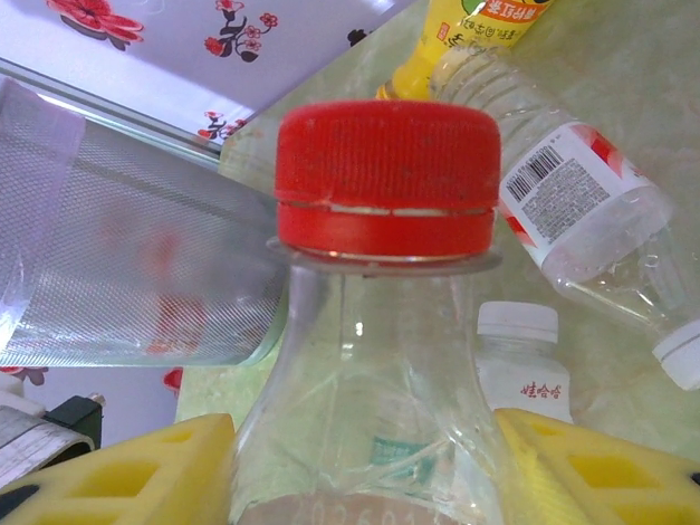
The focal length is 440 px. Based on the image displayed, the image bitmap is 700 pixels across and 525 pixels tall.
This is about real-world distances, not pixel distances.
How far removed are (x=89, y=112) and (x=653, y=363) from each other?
780 mm

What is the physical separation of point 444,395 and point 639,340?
18.6 centimetres

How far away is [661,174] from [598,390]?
11.6cm

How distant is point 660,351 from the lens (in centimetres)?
17.2

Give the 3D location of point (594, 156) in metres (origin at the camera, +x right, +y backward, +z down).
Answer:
(0.110, -0.192, -0.047)

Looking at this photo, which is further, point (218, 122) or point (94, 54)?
point (218, 122)

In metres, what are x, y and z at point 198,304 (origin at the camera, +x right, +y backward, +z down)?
(-0.143, -0.411, 0.039)

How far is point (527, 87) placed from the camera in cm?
23.1

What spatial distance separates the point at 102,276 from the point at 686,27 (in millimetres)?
421

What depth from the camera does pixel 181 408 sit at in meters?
0.652

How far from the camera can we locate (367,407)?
7.6 cm

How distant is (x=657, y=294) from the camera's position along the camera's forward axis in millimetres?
184

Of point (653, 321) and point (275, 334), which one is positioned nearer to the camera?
point (653, 321)

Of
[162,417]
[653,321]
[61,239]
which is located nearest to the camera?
[653,321]

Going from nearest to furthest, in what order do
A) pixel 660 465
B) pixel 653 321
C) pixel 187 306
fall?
1. pixel 660 465
2. pixel 653 321
3. pixel 187 306

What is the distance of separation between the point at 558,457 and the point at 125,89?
75.4cm

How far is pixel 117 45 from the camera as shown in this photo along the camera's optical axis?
557 millimetres

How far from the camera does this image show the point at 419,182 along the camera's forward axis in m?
0.067

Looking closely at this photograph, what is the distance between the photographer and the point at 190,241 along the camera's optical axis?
40.9cm

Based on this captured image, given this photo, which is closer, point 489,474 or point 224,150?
point 489,474

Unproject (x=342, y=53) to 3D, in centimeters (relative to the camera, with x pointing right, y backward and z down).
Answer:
(-1.0, -52.5, -25.4)

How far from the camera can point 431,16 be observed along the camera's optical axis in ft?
0.972

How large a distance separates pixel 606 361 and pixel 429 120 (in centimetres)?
21.1
